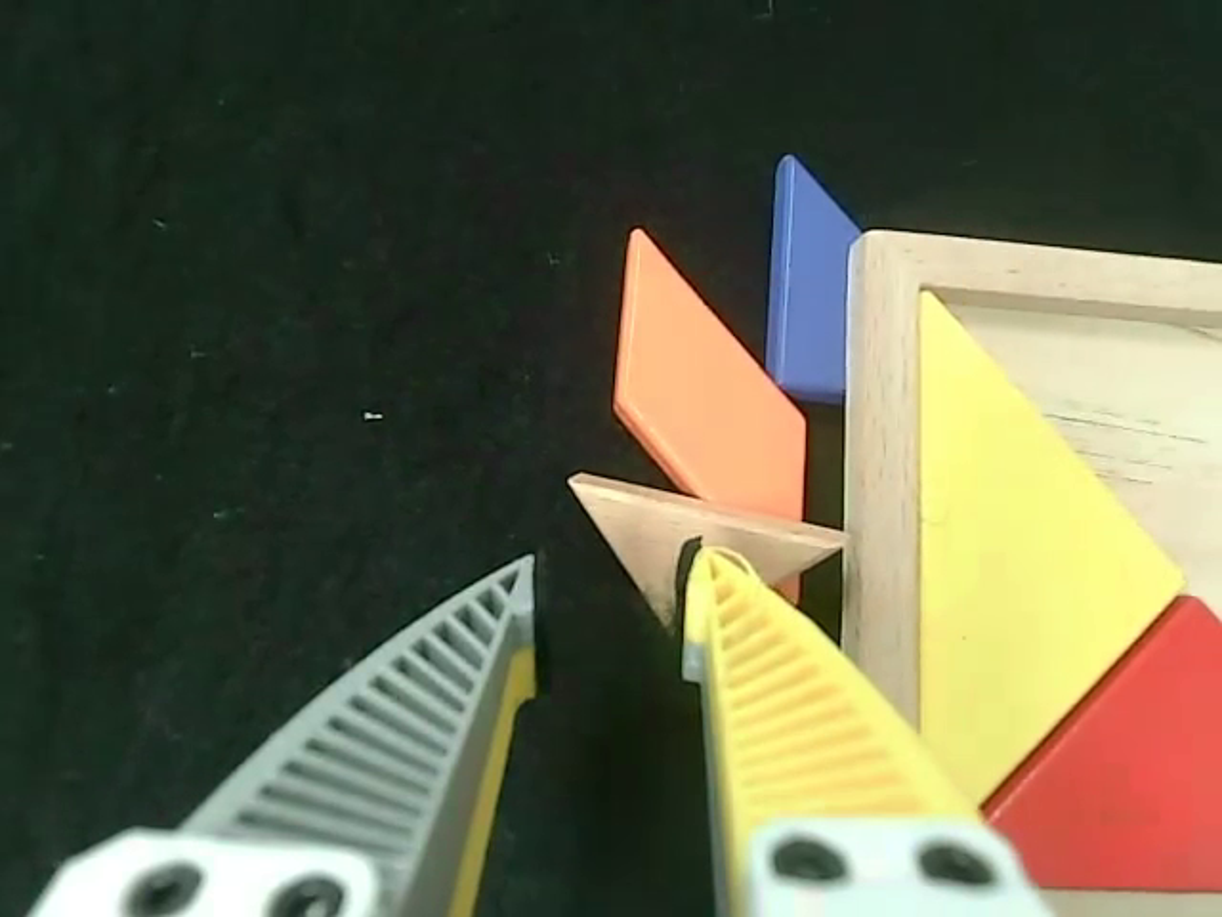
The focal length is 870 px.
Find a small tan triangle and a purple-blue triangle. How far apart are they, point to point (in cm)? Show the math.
Small tan triangle: at (646, 524), depth ≈ 14.9 cm
Purple-blue triangle: at (816, 234), depth ≈ 16.9 cm
Gap across the image ≈ 6.4 cm
Depth gap = 16.9 - 14.9 = 2.0 cm
Distance = √(gap across the image² + depth gap²) = √(6.4² + 2.0²) = 6.7 cm
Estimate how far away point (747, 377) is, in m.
0.159
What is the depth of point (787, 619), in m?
0.112
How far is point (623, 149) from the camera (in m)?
0.176
